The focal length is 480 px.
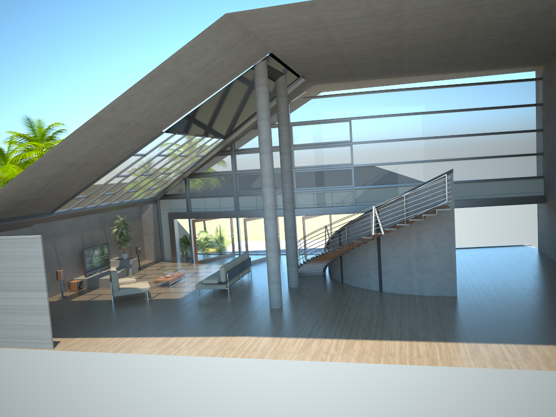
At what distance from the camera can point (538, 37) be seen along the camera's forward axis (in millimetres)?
13340

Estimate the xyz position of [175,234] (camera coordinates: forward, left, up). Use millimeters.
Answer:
(21668, 4630, -1161)

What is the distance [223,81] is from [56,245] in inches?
352

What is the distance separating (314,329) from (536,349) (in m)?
4.79

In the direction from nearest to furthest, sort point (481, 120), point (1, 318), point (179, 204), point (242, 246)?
point (1, 318), point (481, 120), point (179, 204), point (242, 246)

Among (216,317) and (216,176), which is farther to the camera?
(216,176)

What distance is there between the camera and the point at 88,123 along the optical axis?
10.8 meters

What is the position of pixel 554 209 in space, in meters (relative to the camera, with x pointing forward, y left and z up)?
(17.35, -9.95, -0.05)

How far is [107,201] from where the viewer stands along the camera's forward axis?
1779 cm

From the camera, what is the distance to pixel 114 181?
15.9 metres

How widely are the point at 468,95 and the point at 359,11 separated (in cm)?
1019

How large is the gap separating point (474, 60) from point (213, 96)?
29.3 feet

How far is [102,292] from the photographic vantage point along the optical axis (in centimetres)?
1701

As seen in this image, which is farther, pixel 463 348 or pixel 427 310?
pixel 427 310

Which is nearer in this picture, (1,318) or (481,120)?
(1,318)

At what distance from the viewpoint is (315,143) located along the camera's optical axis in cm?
1934

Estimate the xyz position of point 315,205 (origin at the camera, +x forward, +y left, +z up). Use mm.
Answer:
(19597, -1514, 122)

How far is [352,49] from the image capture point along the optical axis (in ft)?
43.7

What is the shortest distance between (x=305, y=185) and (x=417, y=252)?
22.1ft

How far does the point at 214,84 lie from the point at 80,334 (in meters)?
7.44

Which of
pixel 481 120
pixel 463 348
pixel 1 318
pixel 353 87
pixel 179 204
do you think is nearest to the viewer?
pixel 463 348

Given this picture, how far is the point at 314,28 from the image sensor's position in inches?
436

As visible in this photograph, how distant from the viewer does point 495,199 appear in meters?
18.5
